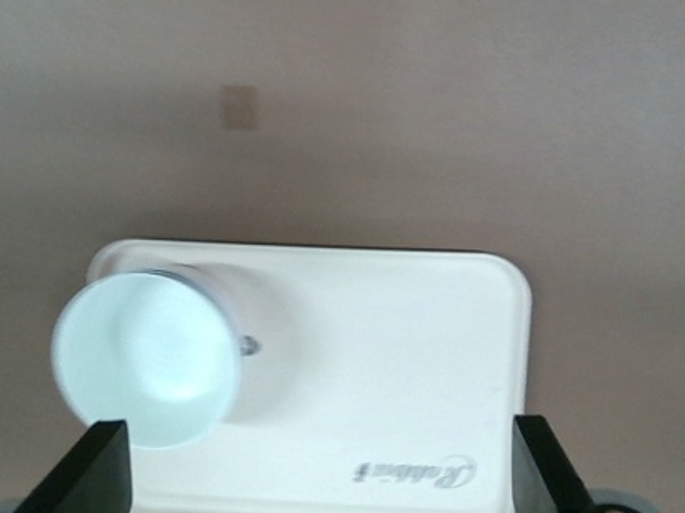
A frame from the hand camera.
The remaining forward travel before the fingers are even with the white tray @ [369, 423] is 292 mm.
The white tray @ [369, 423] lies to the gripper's right.
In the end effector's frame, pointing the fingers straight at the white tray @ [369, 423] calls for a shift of 13 mm right and 137 mm down.
